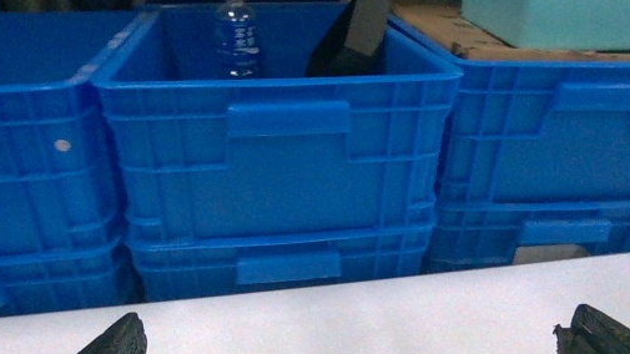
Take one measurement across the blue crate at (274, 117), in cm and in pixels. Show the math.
Real size ≈ 29.4 cm
Opposite edges: (113, 129), (451, 105)
Apparent size = √((451 − 113)² + (129 − 105)²) = 339 px
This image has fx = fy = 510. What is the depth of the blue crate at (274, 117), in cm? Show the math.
Depth = focal length × real size / apparent size = 510 × 29.4 / 339 = 44.2 cm
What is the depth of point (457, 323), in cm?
46.8
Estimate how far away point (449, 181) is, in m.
0.544
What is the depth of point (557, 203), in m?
0.570
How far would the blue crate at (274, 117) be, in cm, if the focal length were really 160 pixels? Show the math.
Depth = focal length × real size / apparent size = 160 × 29.4 / 339 = 13.9 cm
